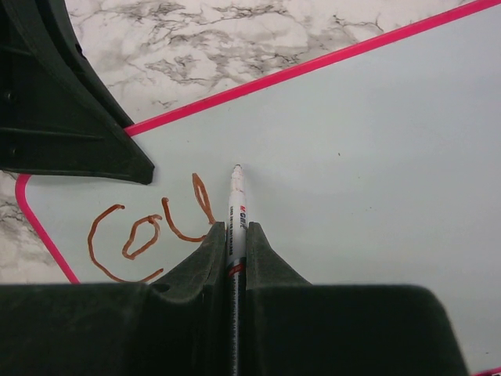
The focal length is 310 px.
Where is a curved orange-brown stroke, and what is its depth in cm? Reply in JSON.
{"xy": [152, 218], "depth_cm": 20.2}
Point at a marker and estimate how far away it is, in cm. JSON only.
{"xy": [237, 211], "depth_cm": 14.6}
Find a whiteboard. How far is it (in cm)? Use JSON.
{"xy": [369, 153], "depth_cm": 19.1}
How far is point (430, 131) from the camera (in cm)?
18.8
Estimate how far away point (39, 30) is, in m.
0.14
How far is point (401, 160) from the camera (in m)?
0.19
